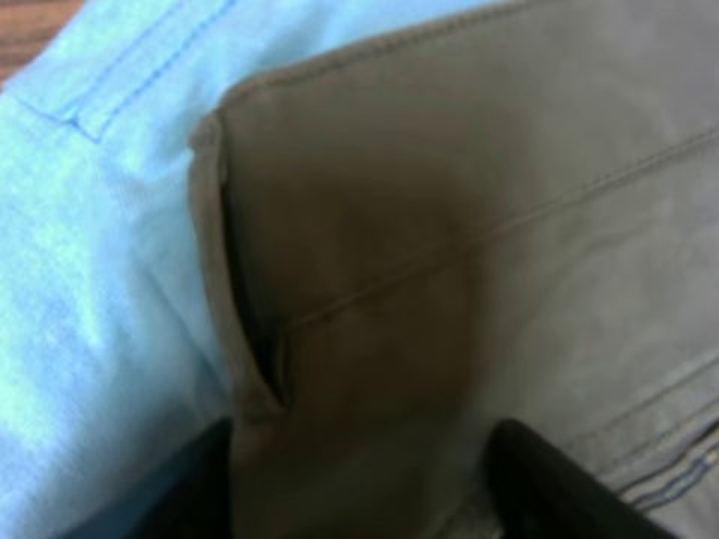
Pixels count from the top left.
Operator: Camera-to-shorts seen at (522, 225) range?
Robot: 10.2 centimetres
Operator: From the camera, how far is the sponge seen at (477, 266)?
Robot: can't see any sponge
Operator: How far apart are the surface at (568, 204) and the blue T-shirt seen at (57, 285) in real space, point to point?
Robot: 10.1 centimetres
